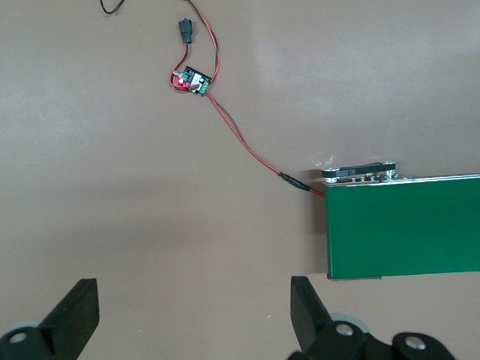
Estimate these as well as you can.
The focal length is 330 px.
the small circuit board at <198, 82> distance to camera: 22 inches
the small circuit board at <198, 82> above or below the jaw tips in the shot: above
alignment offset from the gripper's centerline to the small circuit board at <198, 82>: 1 inch to the left and 6 inches up
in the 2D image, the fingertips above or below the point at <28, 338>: above
